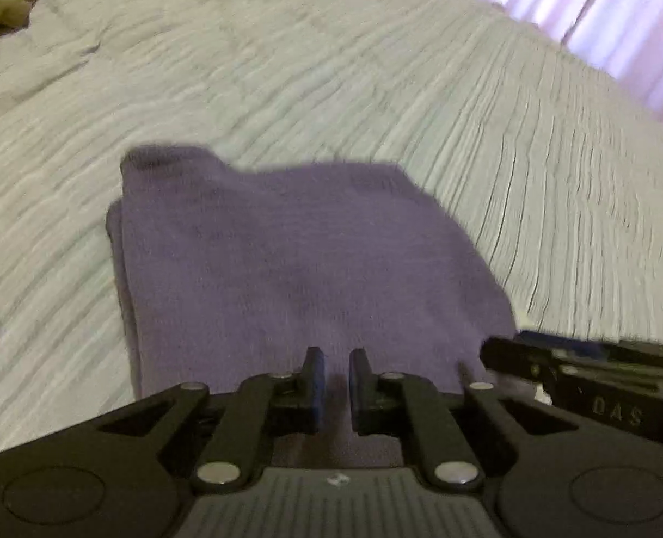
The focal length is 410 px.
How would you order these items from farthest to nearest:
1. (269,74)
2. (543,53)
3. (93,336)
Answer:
(543,53) > (269,74) > (93,336)

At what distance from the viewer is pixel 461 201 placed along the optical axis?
0.370 meters

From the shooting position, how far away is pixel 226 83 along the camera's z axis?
383 millimetres

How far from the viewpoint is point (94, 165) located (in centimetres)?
28.4

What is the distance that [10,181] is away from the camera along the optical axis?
251mm

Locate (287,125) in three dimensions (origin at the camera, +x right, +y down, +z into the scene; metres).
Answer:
(-0.043, -0.138, 0.369)

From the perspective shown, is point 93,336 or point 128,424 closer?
point 128,424

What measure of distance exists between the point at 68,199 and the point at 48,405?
0.157 meters

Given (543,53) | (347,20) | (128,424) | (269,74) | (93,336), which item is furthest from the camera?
(543,53)

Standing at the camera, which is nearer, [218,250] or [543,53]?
[218,250]

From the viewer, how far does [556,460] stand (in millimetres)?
57

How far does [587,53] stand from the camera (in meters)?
1.162

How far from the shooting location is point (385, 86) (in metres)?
0.454

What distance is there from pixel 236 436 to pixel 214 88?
1.270 feet

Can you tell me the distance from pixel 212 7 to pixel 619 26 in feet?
4.812

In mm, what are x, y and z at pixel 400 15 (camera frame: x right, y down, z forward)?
(125, -457, 618)

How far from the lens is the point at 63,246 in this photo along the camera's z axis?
0.792ft

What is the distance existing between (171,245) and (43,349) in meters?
0.111

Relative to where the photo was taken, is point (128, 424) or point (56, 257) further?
point (56, 257)

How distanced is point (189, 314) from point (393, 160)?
25.6 centimetres

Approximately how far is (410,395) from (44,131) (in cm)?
38.0

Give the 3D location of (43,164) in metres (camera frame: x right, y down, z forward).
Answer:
(-0.245, -0.086, 0.270)

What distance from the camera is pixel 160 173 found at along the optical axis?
0.812ft
